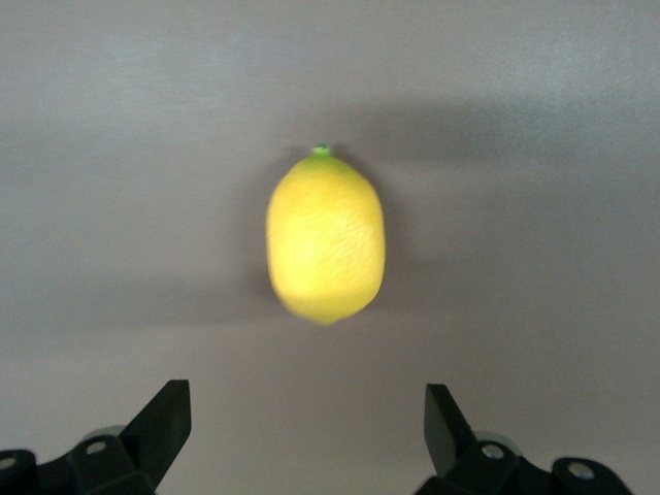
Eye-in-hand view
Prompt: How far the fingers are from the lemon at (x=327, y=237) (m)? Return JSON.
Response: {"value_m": 0.071}

